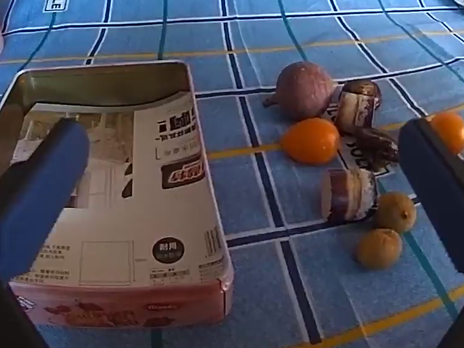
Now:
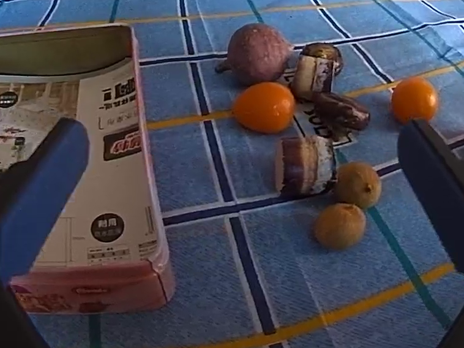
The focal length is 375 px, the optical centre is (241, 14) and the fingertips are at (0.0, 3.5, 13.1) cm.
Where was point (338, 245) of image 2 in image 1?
[377, 265]
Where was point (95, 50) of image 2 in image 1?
[150, 84]
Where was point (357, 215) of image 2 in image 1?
[395, 239]
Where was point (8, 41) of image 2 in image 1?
[65, 73]
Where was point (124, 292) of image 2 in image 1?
[190, 308]
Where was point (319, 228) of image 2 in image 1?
[360, 251]
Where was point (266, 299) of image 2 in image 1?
[313, 313]
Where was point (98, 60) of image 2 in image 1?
[152, 93]
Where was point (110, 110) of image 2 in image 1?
[166, 141]
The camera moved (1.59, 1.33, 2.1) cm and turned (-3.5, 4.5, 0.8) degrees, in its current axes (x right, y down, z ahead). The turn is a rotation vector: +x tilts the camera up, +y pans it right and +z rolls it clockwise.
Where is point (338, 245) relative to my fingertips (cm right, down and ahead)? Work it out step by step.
Match in image 1: (377, 265)
Lens distortion: too large to triangulate
Depth ≈ 15.8 cm
Right of the camera ≈ 4.9 cm
Down from the camera ≈ 11.6 cm
From the fingertips = (right, down, depth) - fingertips = (4.9, 11.6, 15.8) - (0.0, 3.5, 13.1) = (4.9, 8.1, 2.7) cm
Between the fingers? no
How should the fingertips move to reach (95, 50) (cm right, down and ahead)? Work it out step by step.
Match in image 1: (150, 84)
Lens distortion: too large to triangulate
Depth ≈ 28.2 cm
Right of the camera ≈ -11.6 cm
Down from the camera ≈ 2.8 cm
From the fingertips = (right, down, depth) - fingertips = (-11.6, 2.8, 28.2) - (0.0, 3.5, 13.1) = (-11.6, -0.7, 15.1) cm
Between the fingers? no
